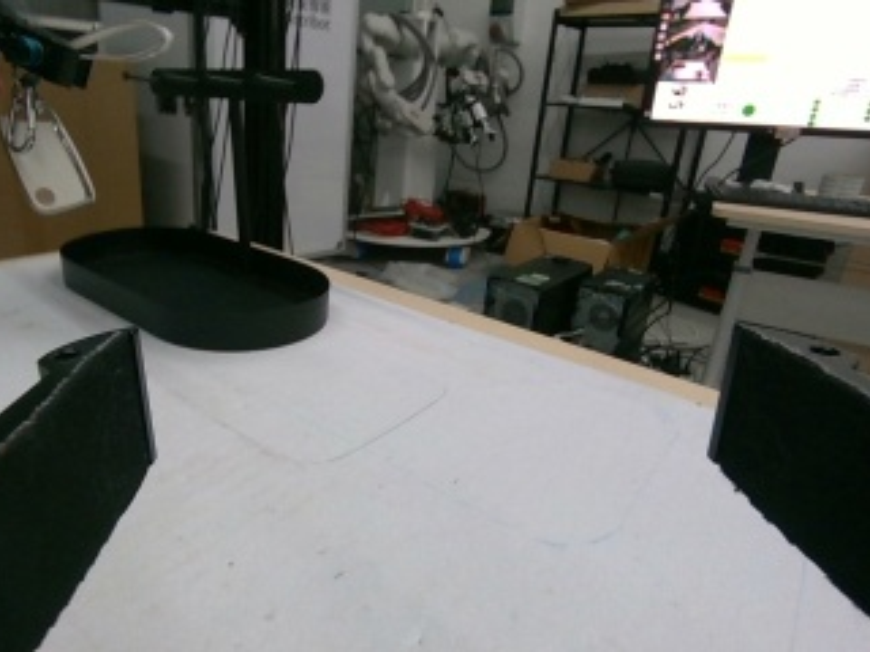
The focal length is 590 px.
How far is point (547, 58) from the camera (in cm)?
298.1
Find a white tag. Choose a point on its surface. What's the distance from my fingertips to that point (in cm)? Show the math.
Where the fingertips would meet: at (413, 359), depth ≈ 11.2 cm
White tag: at (47, 164), depth ≈ 38.0 cm
Ahead = object depth − fingertip depth = 38.0 − 11.2 = 26.8 cm
Right of the fingertips ≈ -21.5 cm
Down from the fingertips ≈ -11.1 cm
Distance = √(ahead² + right² + down²) = √(26.8² + (-21.5)² + (-11.1)²) = 36.1 cm
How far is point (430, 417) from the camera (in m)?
0.362
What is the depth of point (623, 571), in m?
0.250
